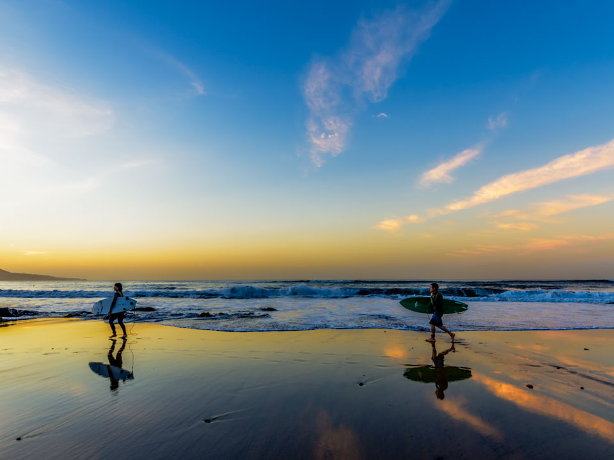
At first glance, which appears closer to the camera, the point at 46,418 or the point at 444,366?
the point at 46,418

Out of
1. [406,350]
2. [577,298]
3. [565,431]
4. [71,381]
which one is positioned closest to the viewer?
[565,431]

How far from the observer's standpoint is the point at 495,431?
4.86m

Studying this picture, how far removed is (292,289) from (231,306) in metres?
17.2

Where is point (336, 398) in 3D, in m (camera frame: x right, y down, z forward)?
(0.55, 3.26, 6.10)

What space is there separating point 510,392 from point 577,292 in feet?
128

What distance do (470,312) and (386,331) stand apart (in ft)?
34.5

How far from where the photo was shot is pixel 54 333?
1319 cm

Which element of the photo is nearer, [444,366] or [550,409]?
[550,409]

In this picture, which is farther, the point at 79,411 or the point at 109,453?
the point at 79,411

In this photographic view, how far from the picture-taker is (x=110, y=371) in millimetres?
7729

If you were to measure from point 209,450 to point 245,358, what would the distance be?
16.9ft

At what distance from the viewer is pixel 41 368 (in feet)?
25.8

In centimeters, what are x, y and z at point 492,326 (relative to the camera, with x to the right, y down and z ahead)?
(882, 470, 1563)

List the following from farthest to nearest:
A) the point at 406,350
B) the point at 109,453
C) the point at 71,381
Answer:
the point at 406,350 → the point at 71,381 → the point at 109,453

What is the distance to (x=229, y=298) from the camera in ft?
114

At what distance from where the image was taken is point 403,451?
4209 mm

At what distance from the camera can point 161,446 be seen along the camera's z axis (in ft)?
13.8

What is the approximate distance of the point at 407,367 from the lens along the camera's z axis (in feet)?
27.8

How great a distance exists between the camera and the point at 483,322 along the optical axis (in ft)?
55.8

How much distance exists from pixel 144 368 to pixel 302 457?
585cm

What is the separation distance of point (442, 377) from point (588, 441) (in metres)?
3.11

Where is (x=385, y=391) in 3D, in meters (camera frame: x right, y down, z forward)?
(1.59, 3.33, 6.56)
